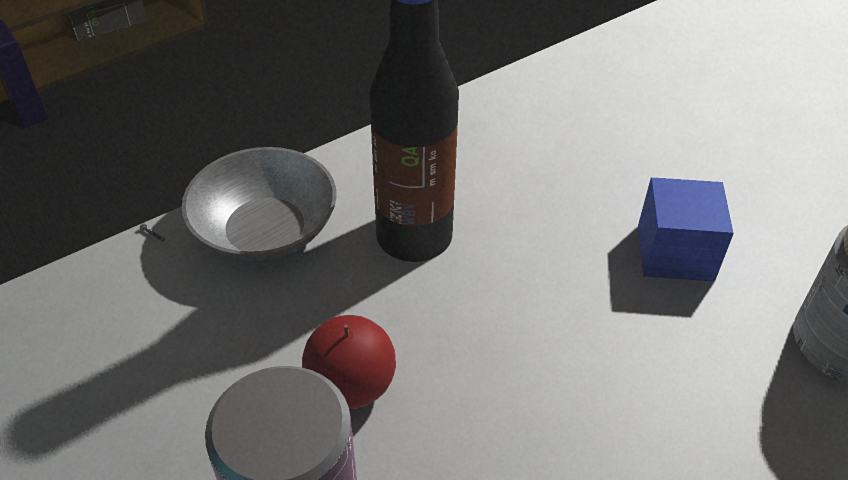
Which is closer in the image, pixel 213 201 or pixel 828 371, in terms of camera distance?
pixel 828 371

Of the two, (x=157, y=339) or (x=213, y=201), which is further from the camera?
(x=213, y=201)

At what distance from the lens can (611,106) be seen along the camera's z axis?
79.5 centimetres

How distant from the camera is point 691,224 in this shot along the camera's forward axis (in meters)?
0.62

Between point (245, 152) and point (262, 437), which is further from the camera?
point (245, 152)

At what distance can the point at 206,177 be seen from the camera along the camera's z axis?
0.68m

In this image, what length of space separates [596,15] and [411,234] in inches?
65.55

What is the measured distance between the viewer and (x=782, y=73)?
2.727 feet

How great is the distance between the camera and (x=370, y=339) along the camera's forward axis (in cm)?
54.9

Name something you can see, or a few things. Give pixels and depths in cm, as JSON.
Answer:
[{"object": "cube", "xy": [684, 229], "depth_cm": 61.6}]

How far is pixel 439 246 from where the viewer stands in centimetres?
66.2

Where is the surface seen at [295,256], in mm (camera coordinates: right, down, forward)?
(-98, 13, 667)

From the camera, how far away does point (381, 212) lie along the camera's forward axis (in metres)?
0.64

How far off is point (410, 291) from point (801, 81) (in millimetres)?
449

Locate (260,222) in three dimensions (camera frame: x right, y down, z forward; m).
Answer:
(-0.129, -0.014, 0.686)

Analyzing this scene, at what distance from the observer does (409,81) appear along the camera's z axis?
55.2 centimetres

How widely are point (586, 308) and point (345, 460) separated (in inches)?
10.04
